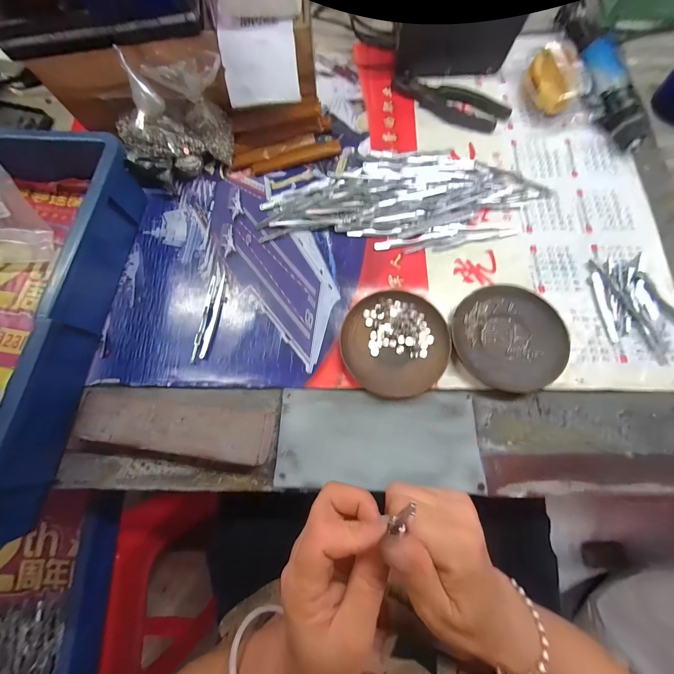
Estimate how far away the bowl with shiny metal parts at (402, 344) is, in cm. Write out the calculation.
Edges: (339, 344), (451, 344)
Real span parallel to the image plane ≈ 12.3 cm
Span in pixels = 451 - 339 = 112 px
Focal length ≈ 280 px
Depth = focal length * real span / span in pixels = 280 * 12.3 / 112 = 30.8 cm
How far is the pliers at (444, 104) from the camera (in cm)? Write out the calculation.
Edges: (392, 83), (508, 119)
Real span parallel to the image plane ≈ 17.3 cm
Span in pixels = sqrt((508 - 392)^2 + (119 - 83)^2) = 121 px
Depth = focal length * real span / span in pixels = 280 * 17.3 / 121 = 40.0 cm
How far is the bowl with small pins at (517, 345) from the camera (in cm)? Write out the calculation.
Edges: (451, 339), (569, 339)
Real span parallel to the image plane ≈ 12.8 cm
Span in pixels = 569 - 451 = 118 px
Depth = focal length * real span / span in pixels = 280 * 12.8 / 118 = 30.4 cm
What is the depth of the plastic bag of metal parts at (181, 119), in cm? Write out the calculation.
Edges: (174, 63), (174, 192)
Real span parallel to the image plane ≈ 15.8 cm
Span in pixels = 192 - 63 = 129 px
Depth = focal length * real span / span in pixels = 280 * 15.8 / 129 = 34.3 cm
